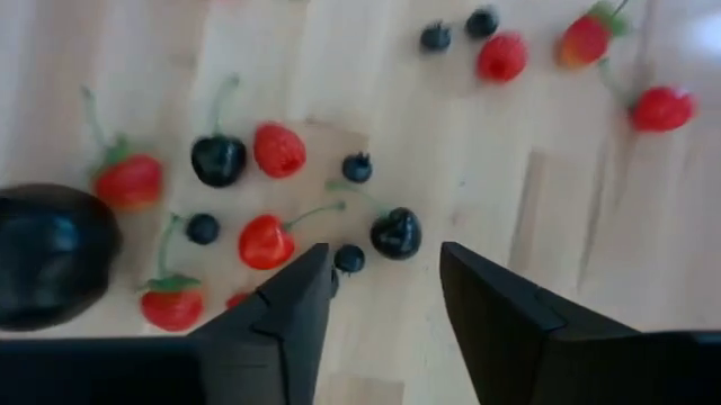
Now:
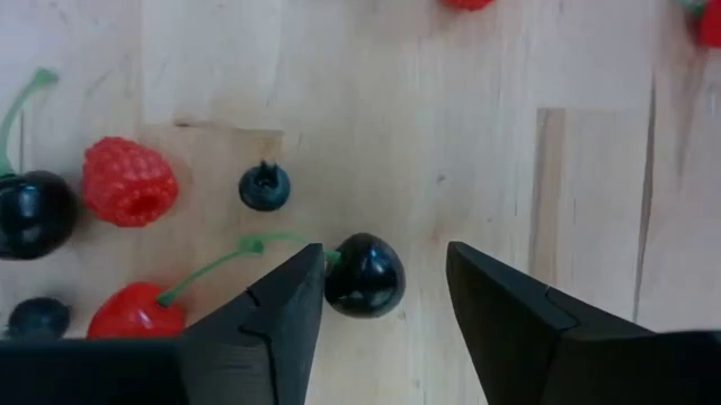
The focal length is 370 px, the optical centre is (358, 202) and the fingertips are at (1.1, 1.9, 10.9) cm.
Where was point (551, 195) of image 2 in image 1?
[530, 207]
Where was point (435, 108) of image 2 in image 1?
[465, 138]
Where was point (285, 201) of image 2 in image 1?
[368, 178]
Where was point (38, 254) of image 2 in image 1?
[222, 184]
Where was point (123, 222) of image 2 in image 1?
[271, 174]
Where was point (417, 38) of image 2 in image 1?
[459, 94]
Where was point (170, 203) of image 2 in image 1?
[298, 167]
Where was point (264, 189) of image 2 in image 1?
[357, 169]
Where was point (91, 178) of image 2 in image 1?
[262, 145]
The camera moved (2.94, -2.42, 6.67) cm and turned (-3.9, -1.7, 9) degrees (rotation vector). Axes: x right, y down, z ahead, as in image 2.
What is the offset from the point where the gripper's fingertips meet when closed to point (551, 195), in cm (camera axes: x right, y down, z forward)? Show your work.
In image 1: (530, 207)
Lens distortion: small
Corrected for the turn = (530, 207) rotated by (3.9, 1.7, -9) degrees = (541, 153)
Parallax in y = 153 - 195 = -42 px
Pixels from centre = 153 - 202 = -49 px
Depth = (focal length · move down - pixels from centre · move ahead) / parallax = (370 · (-2.42) - (-49) · 6.67) / (-42) = (-895.4 - (-326.83)) / (-42) = -568.57 / (-42) = 13.5 cm
Right of the camera = (x - centre x) · depth / focal length = (551 - 358) · 13.5 / 370 = 7.0 cm
Down from the camera = (y - centre y) · depth / focal length = (195 - 202) · 13.5 / 370 = -0.3 cm
Offset = (right, down, depth) - fingertips = (7.0, -0.3, 13.5) - (1.1, 1.9, 10.9) = (5.9, -2.2, 2.6) cm
Between the fingers? no
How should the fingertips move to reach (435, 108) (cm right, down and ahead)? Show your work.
In image 1: (465, 138)
Lens distortion: small
Corrected for the turn = (465, 138) rotated by (3.9, 1.7, -9) degrees = (465, 94)
Parallax in x = 465 - 435 = 30 px
Pixels from centre = 465 - 358 = 107 px
Depth = (focal length · move right - pixels from centre · move ahead) / parallax = (370 · 2.94 - 107 · 6.67) / 30 = (1087.8 - 713.69) / 30 = 374.11 / 30 = 12.5 cm
Right of the camera = (x - centre x) · depth / focal length = (435 - 358) · 12.5 / 370 = 2.6 cm
Down from the camera = (y - centre y) · depth / focal length = (108 - 202) · 12.5 / 370 = -3.2 cm
Offset = (right, down, depth) - fingertips = (2.6, -3.2, 12.5) - (1.1, 1.9, 10.9) = (1.5, -5.1, 1.6) cm
Between the fingers? no
